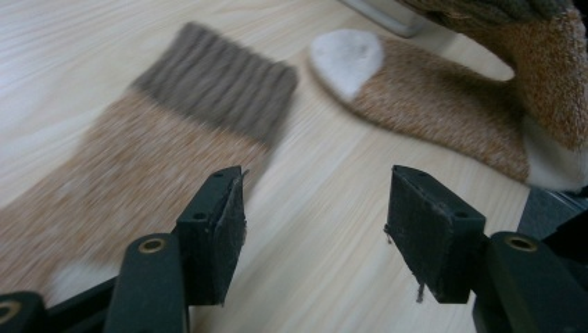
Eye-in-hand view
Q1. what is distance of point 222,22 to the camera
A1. 23.0 centimetres.

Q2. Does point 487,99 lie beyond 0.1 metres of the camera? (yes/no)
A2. Yes.

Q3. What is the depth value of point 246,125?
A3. 16.4 centimetres.

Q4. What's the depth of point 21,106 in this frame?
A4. 15.9 centimetres.

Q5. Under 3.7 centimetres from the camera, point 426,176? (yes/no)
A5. No.

